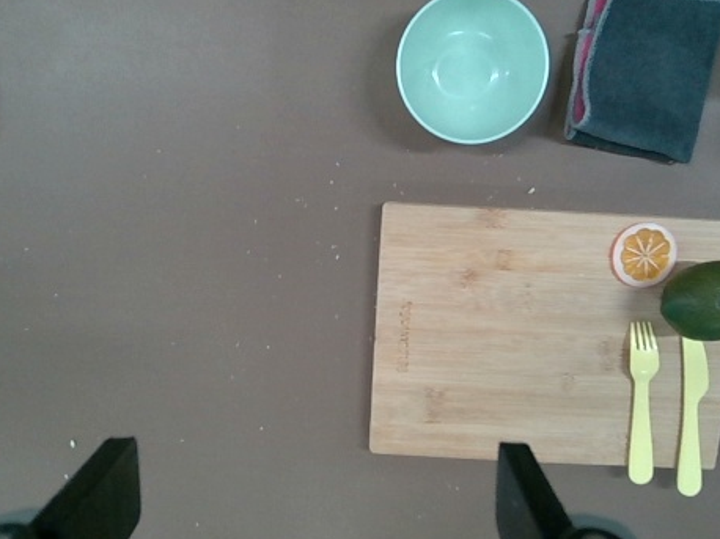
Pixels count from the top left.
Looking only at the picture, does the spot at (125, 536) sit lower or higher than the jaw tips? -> lower
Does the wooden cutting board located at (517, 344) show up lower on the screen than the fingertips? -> no
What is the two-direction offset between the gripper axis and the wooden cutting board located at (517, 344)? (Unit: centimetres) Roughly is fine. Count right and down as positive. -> [15, 8]
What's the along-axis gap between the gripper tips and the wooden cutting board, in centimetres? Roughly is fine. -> 38
